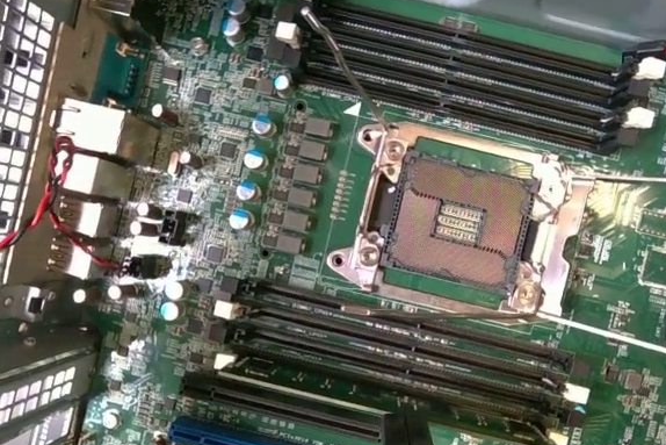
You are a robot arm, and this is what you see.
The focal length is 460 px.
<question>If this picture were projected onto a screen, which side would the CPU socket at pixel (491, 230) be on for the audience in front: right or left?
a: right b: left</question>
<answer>a</answer>
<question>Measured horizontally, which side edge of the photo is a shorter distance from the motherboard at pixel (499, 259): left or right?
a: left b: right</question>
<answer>b</answer>
